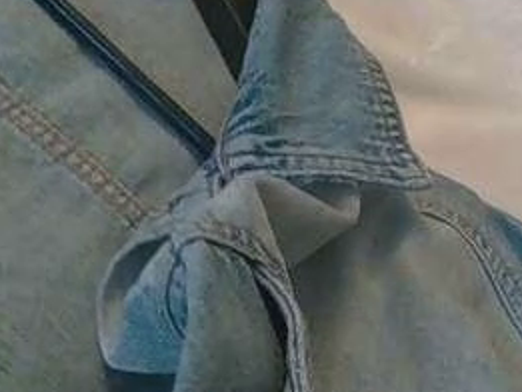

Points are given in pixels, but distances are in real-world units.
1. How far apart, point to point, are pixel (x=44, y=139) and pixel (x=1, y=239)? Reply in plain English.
approx 1.8 inches
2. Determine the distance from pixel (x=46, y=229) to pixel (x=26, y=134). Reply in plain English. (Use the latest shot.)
approx 1.6 inches
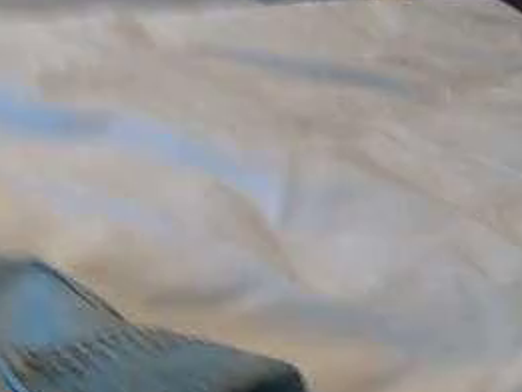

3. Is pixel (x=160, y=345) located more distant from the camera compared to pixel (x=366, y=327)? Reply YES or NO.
NO.
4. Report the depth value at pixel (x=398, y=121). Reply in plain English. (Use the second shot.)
The depth is 30.3 inches.
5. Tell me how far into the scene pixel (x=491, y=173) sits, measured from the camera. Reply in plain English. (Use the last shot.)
Around 28.2 inches.
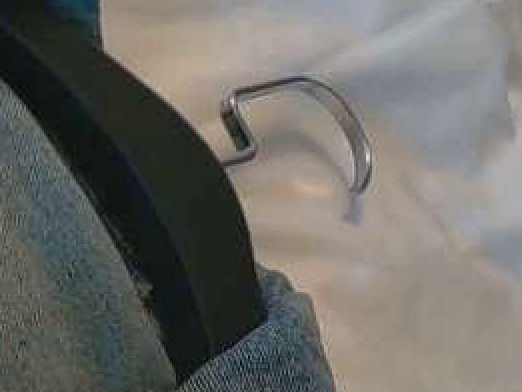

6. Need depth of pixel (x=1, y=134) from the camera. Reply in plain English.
Estimated at 7.7 inches.
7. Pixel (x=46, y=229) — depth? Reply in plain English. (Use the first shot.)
Looks like 9.9 inches.
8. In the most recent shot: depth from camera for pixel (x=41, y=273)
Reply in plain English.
Approximately 7.2 inches.
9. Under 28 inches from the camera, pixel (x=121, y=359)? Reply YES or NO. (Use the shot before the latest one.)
YES.
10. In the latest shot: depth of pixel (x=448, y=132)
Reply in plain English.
Estimated at 16.1 inches.
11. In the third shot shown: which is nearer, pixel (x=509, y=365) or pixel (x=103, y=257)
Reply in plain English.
It's pixel (x=103, y=257).
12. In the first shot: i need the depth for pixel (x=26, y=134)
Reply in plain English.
It's 10.7 inches away.
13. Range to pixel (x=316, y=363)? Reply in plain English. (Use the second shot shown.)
Roughly 17.0 inches.
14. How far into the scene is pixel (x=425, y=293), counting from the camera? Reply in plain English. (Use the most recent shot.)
It's roughly 13.3 inches from the lens.
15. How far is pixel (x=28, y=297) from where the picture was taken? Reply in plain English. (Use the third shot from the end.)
I'd say 9.2 inches.
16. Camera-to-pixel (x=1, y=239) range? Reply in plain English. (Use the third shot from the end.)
It's about 9.5 inches away.
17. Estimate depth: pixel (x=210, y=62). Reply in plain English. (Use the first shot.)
12.5 inches, roughly.
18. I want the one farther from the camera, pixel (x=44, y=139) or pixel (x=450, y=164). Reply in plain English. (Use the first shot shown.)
Farther: pixel (x=450, y=164)
